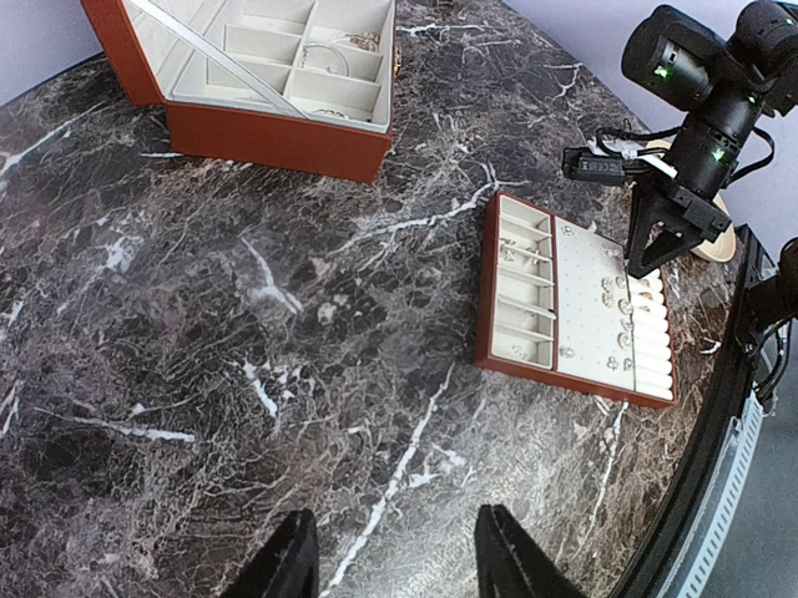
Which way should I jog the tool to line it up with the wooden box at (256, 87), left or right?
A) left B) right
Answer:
A
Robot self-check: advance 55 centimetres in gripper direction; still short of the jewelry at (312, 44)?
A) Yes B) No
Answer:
B
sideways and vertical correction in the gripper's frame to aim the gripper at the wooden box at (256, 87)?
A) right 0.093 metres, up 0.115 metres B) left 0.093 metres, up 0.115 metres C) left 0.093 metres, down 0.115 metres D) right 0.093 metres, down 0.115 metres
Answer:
B
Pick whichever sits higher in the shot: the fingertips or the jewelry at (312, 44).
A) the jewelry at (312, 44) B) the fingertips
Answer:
A
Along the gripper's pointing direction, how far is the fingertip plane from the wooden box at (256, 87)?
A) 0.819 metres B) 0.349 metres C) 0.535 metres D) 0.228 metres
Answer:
D
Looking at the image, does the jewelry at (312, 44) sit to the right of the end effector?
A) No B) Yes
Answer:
A
